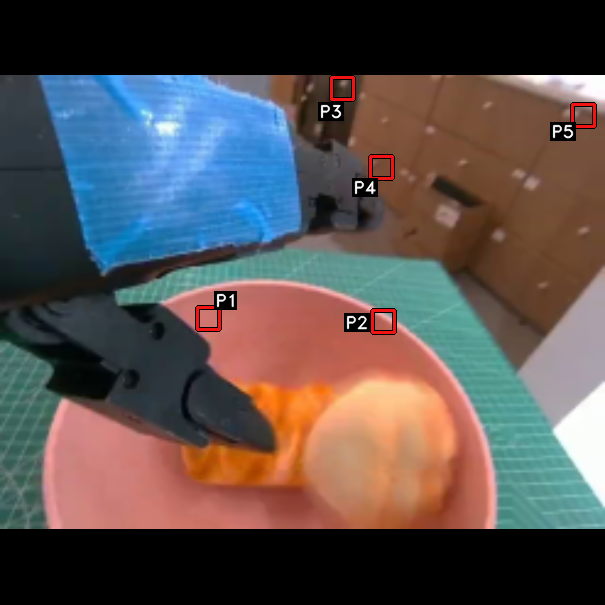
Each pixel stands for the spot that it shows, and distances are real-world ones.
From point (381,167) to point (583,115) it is 42.0 inches.
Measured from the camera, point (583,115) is 53.1 inches away.
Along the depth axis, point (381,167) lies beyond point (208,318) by 79.4 inches.
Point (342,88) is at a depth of 94.7 inches.
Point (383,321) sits 9.5 inches from the camera.
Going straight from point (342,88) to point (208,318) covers 102.8 inches.
